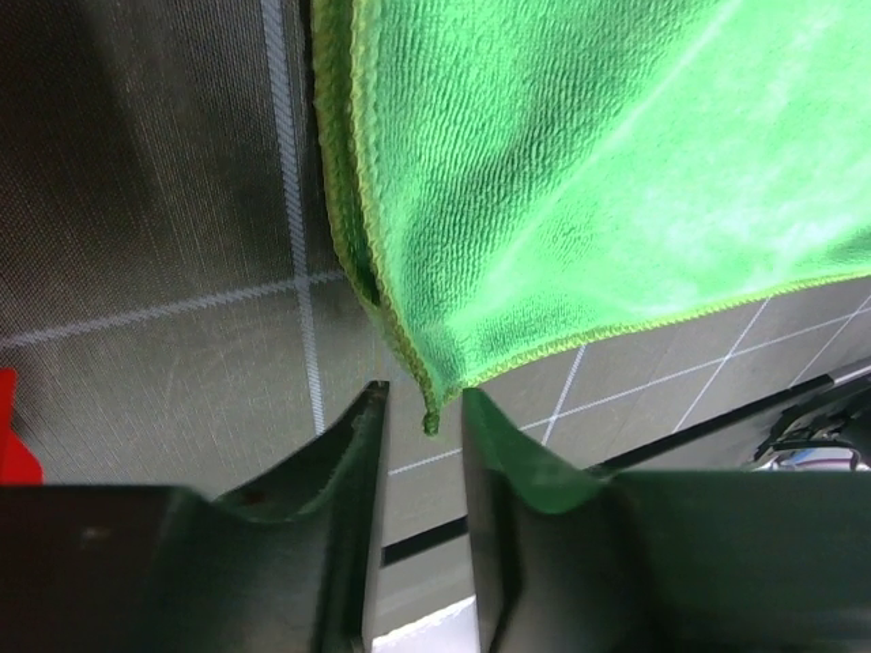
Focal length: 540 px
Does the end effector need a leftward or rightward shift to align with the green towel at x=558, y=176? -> Right
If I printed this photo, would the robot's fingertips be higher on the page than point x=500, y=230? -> No
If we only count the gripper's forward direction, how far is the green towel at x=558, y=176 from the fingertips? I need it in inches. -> 1.1 inches
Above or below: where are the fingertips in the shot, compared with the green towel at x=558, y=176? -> Below
